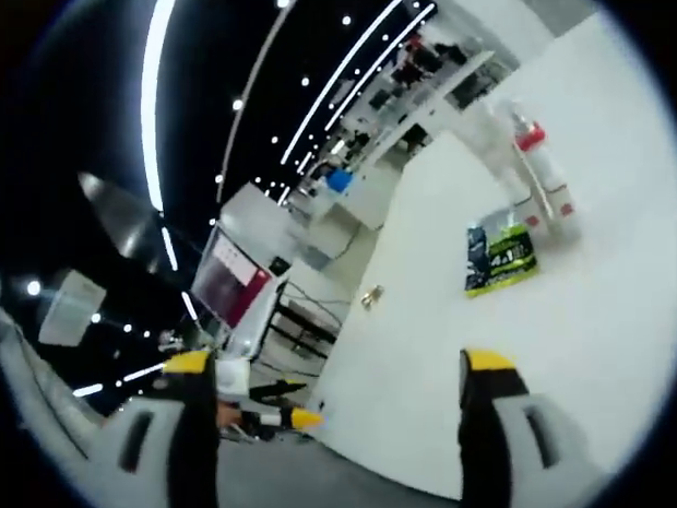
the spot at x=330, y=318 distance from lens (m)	2.01
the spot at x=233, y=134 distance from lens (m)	2.96
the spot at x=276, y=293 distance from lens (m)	0.54
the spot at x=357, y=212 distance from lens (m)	3.08
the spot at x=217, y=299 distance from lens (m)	0.68
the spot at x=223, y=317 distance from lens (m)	0.71
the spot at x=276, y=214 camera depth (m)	4.54
